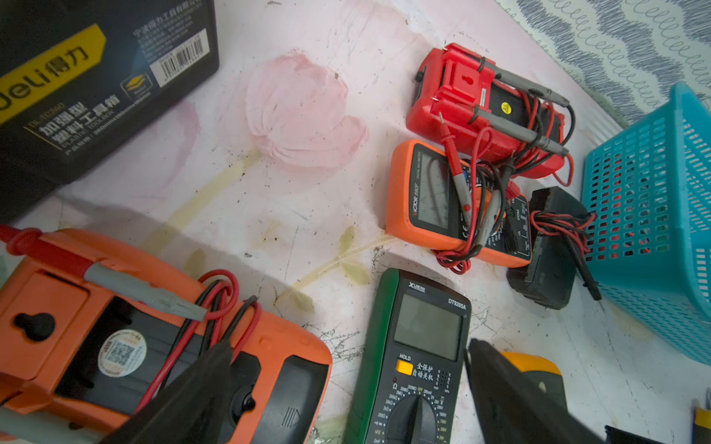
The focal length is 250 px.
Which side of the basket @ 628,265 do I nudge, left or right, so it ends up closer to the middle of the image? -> right
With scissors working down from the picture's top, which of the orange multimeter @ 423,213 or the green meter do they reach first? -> the orange multimeter
